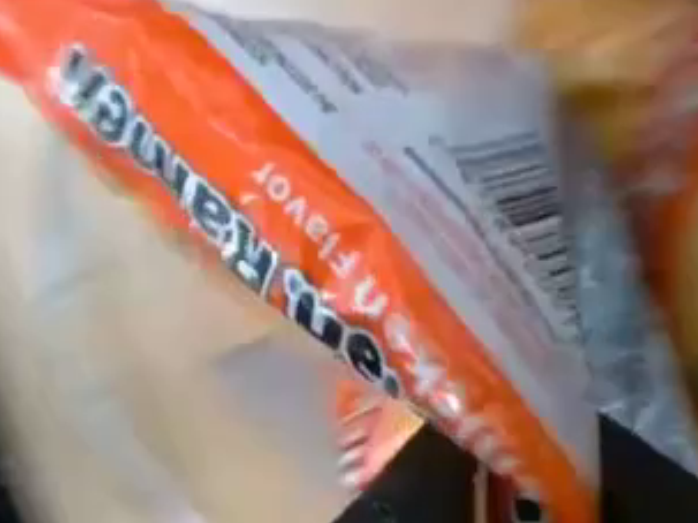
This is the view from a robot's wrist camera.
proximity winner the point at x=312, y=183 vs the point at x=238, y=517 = point at x=312, y=183
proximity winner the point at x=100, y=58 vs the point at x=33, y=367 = point at x=100, y=58
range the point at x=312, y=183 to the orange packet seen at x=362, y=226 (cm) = 0.7
